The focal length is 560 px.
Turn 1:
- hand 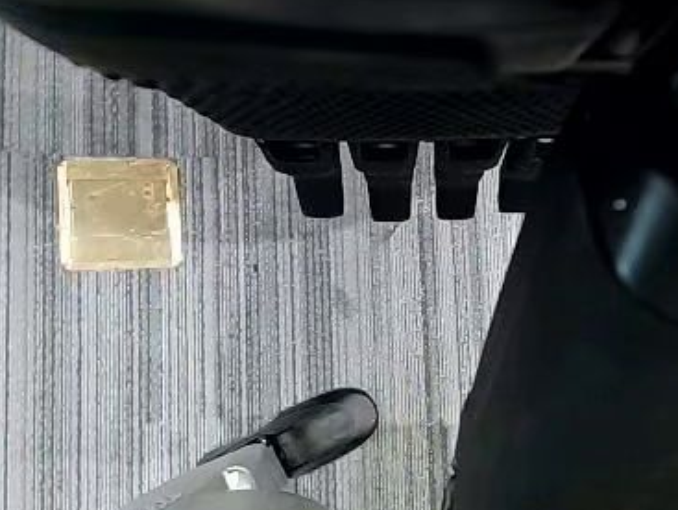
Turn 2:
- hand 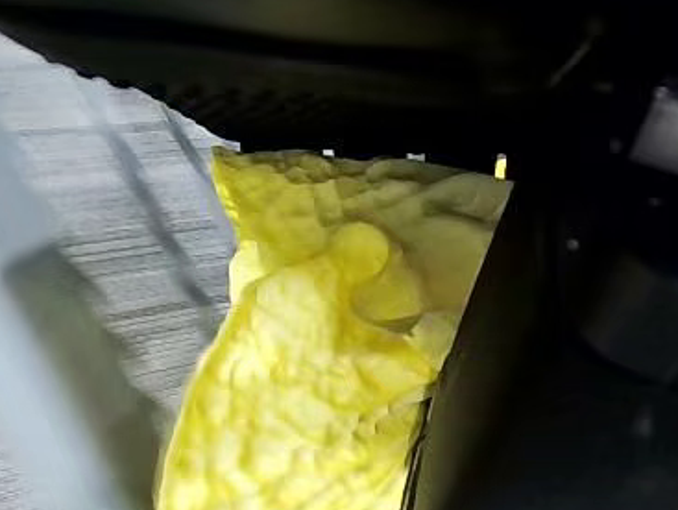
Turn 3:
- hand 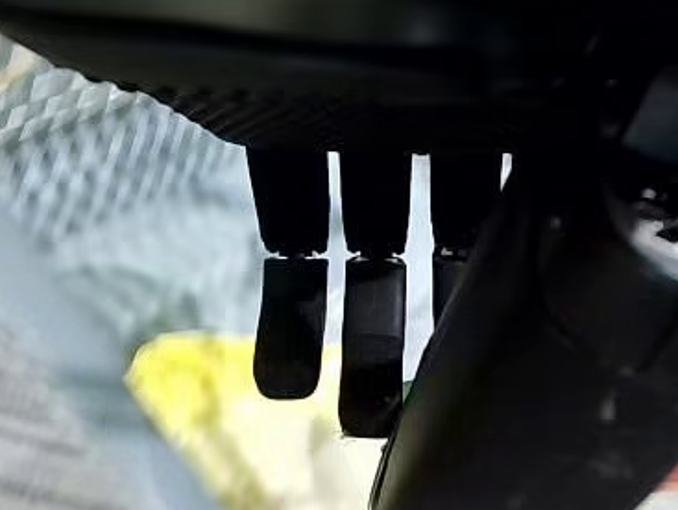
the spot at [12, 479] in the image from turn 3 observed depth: 62cm
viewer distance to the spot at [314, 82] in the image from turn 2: 6cm
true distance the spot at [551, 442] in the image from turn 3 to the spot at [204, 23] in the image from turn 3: 6cm
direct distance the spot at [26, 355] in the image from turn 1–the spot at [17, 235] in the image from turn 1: 12cm
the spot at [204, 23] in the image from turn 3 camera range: 5cm
